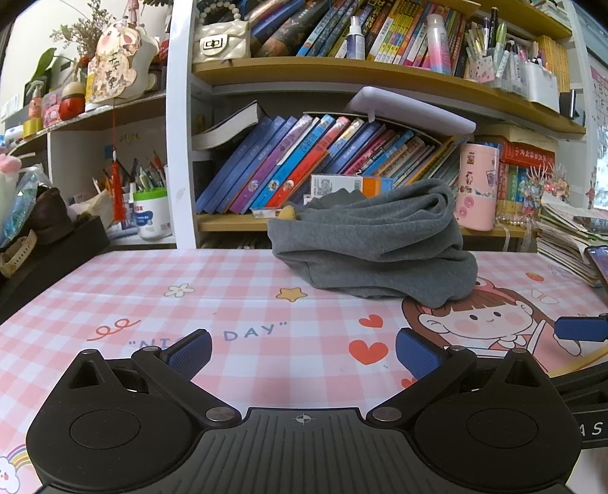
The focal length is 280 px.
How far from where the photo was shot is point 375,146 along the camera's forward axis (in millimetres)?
481

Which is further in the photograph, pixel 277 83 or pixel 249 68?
pixel 277 83

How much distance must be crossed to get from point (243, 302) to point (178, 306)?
0.07 meters

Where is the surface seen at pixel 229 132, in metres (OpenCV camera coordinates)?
(-0.130, -0.218, 0.434)

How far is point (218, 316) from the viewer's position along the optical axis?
0.27 m

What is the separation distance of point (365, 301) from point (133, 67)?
0.52m

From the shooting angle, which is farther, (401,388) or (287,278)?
(287,278)

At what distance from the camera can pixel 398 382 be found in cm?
18.5

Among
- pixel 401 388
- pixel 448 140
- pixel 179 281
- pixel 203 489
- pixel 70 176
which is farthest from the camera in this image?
pixel 70 176

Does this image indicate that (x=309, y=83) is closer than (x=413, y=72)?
No

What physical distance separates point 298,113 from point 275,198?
190 mm

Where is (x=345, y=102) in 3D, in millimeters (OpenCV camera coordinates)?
(81, -317, 503)

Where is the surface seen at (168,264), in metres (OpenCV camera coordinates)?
(-0.209, 0.008, 0.395)

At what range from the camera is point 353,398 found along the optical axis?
6.83 inches

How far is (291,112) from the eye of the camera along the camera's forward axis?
0.53 m

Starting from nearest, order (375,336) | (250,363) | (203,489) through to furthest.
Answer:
(203,489), (250,363), (375,336)

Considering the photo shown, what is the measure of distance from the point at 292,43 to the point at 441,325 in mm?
523

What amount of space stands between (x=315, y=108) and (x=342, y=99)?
59 millimetres

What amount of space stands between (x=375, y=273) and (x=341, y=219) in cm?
6.5

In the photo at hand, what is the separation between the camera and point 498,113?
1.541 ft

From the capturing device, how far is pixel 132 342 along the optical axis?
0.22 meters

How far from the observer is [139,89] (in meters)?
0.37

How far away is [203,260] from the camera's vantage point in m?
0.41
